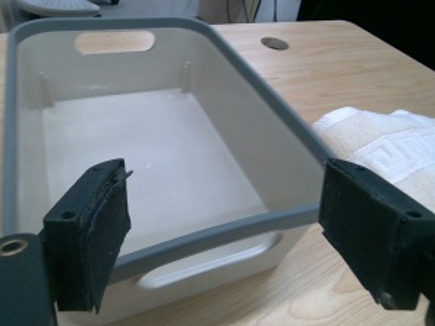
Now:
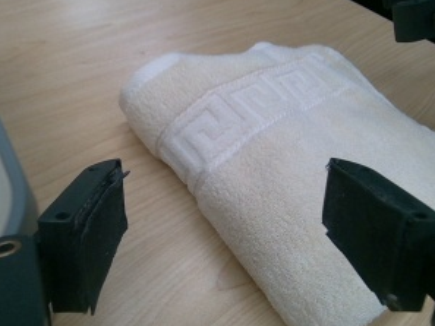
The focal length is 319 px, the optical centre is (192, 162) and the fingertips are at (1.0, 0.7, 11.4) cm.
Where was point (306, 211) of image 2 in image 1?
out of view
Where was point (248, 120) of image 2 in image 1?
[412, 159]
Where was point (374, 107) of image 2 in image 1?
out of view
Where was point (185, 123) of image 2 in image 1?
[366, 153]
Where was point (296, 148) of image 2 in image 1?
out of view
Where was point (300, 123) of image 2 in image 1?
out of view
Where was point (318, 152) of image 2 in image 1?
out of view
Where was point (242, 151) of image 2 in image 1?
[411, 177]
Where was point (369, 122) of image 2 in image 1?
out of view
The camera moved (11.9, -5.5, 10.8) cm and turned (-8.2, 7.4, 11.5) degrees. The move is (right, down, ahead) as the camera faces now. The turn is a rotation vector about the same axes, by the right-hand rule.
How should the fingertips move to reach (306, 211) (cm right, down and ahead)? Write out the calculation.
In image 1: out of view, so can't triangulate
Estimated depth: about 15.8 cm
Right of the camera = (x - centre x) * depth / focal length = (306 - 192) * 15.8 / 319 = 5.6 cm
Down from the camera = (y - centre y) * depth / focal length = (211 - 162) * 15.8 / 319 = 2.4 cm
Offset = (right, down, depth) - fingertips = (5.6, 2.4, 15.8) - (1.0, 0.7, 11.4) = (4.6, 1.7, 4.4) cm
If I closed now, would that point be between the fingertips? no
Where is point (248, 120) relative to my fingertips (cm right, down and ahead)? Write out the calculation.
In image 1: (412, 159)
Lens distortion: small
With the camera's turn undone = (412, 159) rotated by (8.2, -7.4, -11.5) degrees = (351, 77)
Disparity in x = 351 - 248 = 103 px
Pixels from centre = 351 - 192 = 159 px
Depth = (focal length * move right - pixels from centre * move ahead) / disparity = (319 * 11.9 - 159 * 10.8) / 103 = (3796.1 - 1717.2) / 103 = 2078.9 / 103 = 20.2 cm
Right of the camera = (x - centre x) * depth / focal length = (248 - 192) * 20.2 / 319 = 3.5 cm
Down from the camera = (y - centre y) * depth / focal length = (120 - 162) * 20.2 / 319 = -2.7 cm
Offset = (right, down, depth) - fingertips = (3.5, -2.7, 20.2) - (1.0, 0.7, 11.4) = (2.5, -3.4, 8.8) cm
If I closed now, would that point be between the fingertips? no
